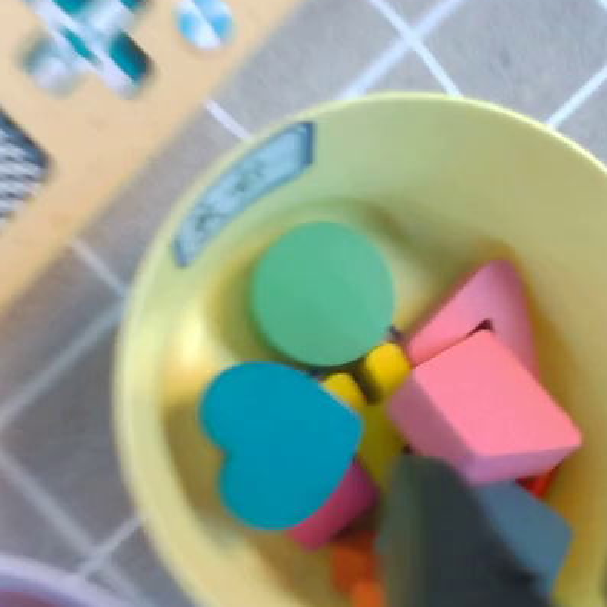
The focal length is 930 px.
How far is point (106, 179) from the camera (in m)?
0.222
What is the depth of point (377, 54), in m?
0.230
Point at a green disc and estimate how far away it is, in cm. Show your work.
Location: (323, 283)
Endpoints: (280, 238), (365, 352)
Apparent span = sqrt((365 - 280)**2 + (352 - 238)**2) = 142 px
Real span ~ 3.1 cm
Distance = focal length * real span / apparent span = 930 * 3.1 / 142 = 20.3 cm
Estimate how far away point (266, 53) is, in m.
0.227
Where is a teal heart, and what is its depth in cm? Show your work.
Location: (285, 432)
Endpoints: (207, 390), (331, 494)
Apparent span = sqrt((331 - 207)**2 + (494 - 390)**2) = 162 px
Real span ~ 3.3 cm
Distance = focal length * real span / apparent span = 930 * 3.3 / 162 = 18.9 cm
